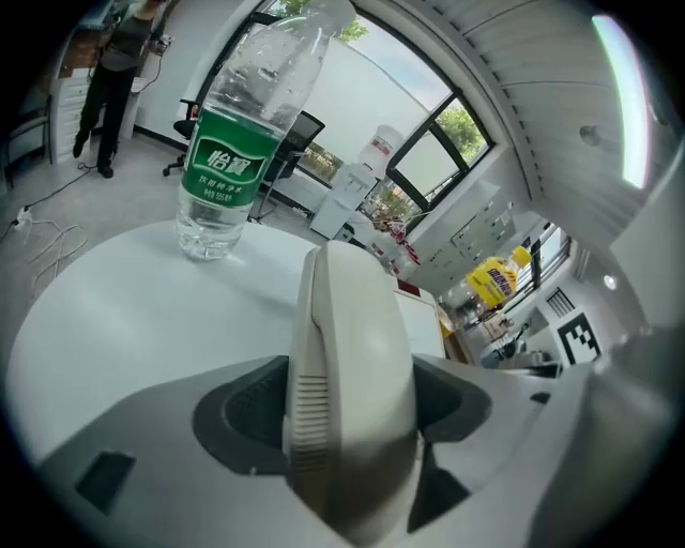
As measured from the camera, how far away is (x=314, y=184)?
65.24 inches

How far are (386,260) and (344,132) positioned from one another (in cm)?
174.3

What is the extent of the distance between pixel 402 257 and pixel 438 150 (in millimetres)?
1568

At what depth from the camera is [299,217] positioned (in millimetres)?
1759

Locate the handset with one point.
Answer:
(353, 354)

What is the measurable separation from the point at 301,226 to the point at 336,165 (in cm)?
97.6

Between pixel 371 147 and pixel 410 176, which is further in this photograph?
pixel 410 176

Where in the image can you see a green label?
(226,163)

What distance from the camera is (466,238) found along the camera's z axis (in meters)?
1.740

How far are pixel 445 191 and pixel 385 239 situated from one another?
1209 millimetres

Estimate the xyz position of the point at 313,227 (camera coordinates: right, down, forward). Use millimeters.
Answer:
(-364, -536, 1723)

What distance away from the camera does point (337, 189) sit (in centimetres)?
148.6

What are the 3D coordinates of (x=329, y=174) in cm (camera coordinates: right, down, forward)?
(-22.2, -133.2, 191.9)

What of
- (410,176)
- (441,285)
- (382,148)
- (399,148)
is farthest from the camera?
(441,285)

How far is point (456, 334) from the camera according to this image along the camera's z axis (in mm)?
2033

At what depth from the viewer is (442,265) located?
2.006m

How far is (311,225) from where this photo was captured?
5.611 ft

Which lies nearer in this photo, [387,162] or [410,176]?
[387,162]

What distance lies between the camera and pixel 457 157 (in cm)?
167.7
